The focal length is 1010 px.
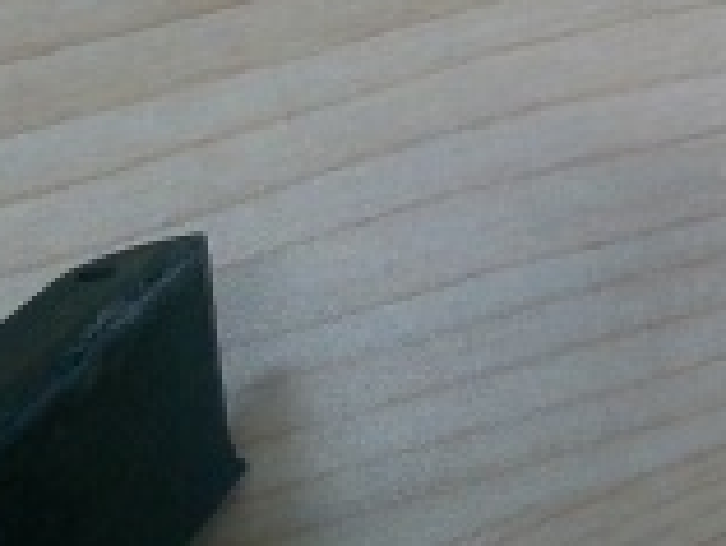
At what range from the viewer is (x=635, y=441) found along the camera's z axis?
0.097 m

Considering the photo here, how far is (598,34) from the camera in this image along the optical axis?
11.9cm

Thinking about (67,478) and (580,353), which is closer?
(67,478)

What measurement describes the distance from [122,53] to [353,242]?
40 mm

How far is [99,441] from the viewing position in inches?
2.90

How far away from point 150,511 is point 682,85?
0.244 feet

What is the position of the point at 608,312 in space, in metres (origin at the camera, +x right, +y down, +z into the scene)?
(0.026, 0.004, 0.103)

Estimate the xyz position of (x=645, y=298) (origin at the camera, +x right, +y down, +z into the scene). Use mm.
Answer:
(30, 3, 103)

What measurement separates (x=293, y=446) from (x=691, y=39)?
66 mm

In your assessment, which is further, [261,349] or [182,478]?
[261,349]

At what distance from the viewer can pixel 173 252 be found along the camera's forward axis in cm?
8.8

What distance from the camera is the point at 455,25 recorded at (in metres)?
0.123

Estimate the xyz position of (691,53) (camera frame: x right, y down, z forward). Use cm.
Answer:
(3.9, -2.6, 11.5)

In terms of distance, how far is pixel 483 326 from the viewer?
0.105m

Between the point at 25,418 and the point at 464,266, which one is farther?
the point at 464,266

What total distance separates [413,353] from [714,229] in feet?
0.116

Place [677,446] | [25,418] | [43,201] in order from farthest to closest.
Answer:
[43,201] > [677,446] > [25,418]

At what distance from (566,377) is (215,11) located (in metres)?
0.064

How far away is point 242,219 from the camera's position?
116mm

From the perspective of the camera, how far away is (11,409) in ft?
0.220

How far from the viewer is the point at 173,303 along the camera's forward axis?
82 millimetres

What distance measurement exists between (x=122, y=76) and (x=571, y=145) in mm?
54

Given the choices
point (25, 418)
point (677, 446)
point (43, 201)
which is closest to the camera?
point (25, 418)
